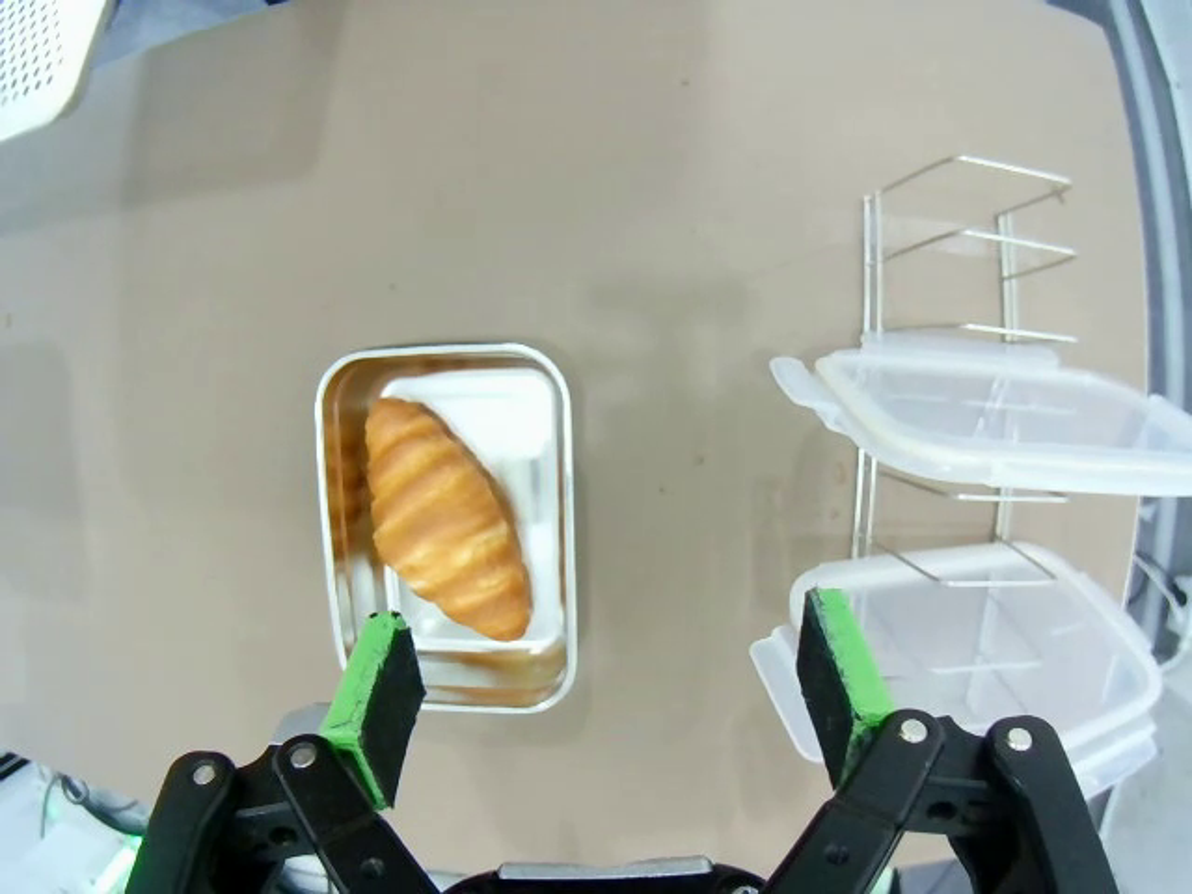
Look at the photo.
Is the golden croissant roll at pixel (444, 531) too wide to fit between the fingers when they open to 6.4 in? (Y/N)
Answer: N
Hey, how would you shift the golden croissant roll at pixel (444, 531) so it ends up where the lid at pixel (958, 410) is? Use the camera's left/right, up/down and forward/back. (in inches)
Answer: Right by 8.5 in; up by 2.1 in; back by 3.5 in
